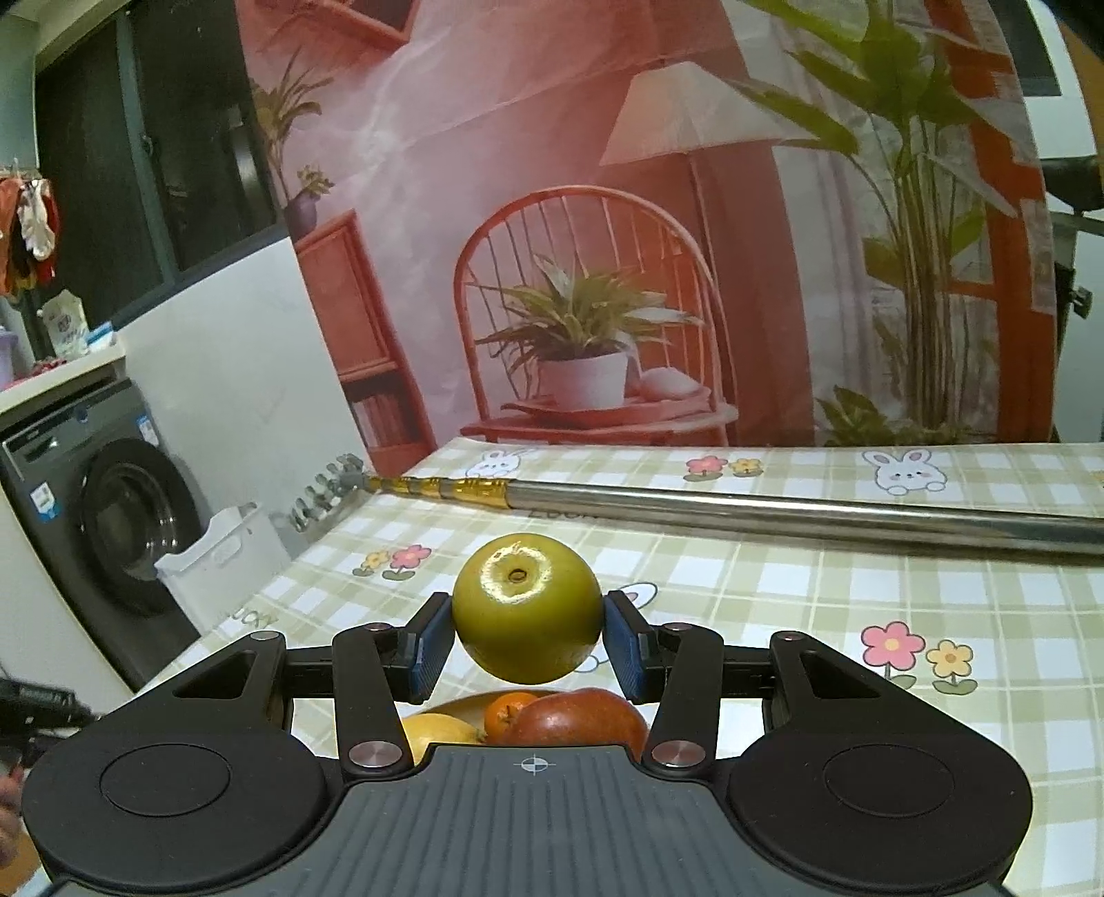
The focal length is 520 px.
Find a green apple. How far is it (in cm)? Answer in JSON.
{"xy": [526, 607], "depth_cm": 12.5}
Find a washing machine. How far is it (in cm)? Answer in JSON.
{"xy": [117, 517], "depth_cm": 112.3}
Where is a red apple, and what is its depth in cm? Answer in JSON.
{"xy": [582, 717], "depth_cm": 20.6}
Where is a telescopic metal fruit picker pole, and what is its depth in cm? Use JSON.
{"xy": [794, 510], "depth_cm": 34.8}
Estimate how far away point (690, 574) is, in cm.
36.4
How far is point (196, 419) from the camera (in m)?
1.348
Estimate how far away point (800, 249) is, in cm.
53.7
